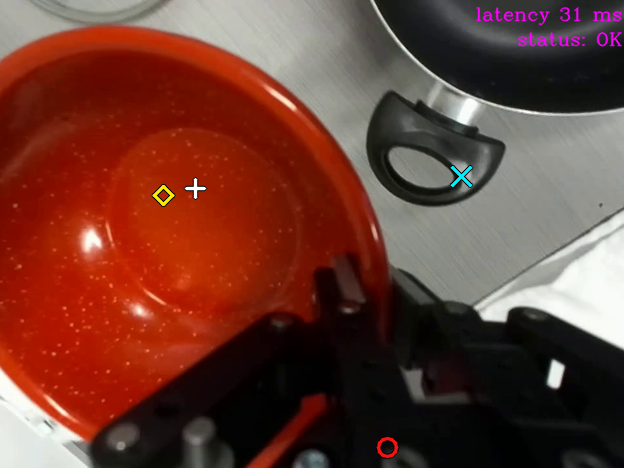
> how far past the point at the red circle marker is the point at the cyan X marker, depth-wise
223 mm.
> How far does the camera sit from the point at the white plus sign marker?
200 mm.
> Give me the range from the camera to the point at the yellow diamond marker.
204 mm.
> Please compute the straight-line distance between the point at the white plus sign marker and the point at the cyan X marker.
172 mm.
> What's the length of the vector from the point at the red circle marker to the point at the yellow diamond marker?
158 mm.
